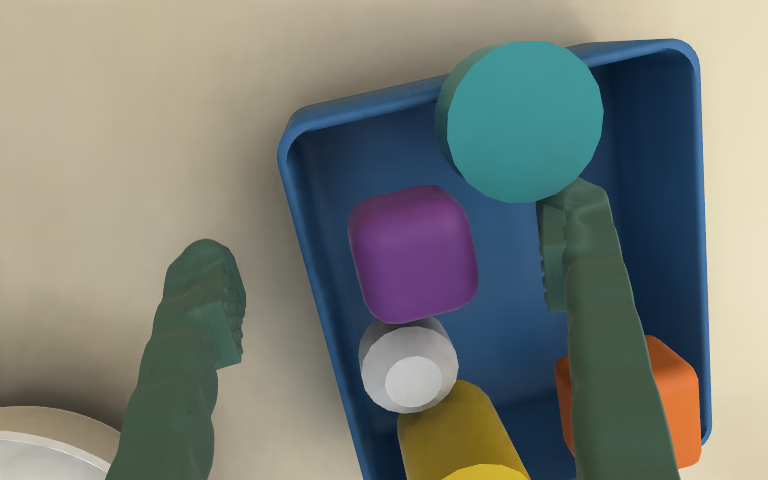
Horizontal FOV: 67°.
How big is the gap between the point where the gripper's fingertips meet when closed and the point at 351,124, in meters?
0.056

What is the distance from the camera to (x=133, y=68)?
196 mm

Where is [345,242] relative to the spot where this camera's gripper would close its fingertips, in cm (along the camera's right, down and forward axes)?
(-1.5, -0.1, 4.6)

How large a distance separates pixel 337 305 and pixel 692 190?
0.126 metres

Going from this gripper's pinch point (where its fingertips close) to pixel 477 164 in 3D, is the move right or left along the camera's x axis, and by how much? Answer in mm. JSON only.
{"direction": "right", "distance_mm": 23}

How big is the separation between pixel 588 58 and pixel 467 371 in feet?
0.444

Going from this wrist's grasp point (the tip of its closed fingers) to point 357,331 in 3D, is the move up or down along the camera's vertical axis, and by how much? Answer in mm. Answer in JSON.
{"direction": "down", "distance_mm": 35}

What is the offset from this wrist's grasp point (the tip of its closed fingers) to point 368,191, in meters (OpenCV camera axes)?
(-0.006, -0.020, 0.041)

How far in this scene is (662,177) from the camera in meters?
0.189

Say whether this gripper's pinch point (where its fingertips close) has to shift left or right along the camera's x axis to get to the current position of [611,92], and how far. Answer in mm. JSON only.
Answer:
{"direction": "right", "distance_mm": 81}

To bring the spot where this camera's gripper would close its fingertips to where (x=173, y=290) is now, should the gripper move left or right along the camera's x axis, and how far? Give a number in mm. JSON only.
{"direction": "left", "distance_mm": 56}

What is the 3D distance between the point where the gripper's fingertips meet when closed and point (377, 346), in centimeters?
3.0

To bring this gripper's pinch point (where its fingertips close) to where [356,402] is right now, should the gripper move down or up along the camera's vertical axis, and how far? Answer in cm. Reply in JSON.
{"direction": "down", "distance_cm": 5.4}

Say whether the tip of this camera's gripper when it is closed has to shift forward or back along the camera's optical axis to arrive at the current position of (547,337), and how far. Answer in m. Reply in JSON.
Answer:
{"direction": "forward", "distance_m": 0.068}

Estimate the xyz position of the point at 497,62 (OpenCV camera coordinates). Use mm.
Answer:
(27, -42, 139)

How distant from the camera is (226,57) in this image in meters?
0.199

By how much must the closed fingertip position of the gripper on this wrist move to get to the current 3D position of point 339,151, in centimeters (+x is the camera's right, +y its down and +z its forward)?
(-1.7, -3.3, 3.6)

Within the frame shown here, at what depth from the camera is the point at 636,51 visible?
158mm

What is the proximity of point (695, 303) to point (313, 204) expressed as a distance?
0.132 metres

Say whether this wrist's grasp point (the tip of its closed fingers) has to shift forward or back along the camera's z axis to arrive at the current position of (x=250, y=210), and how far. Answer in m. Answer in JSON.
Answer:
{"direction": "forward", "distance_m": 0.042}
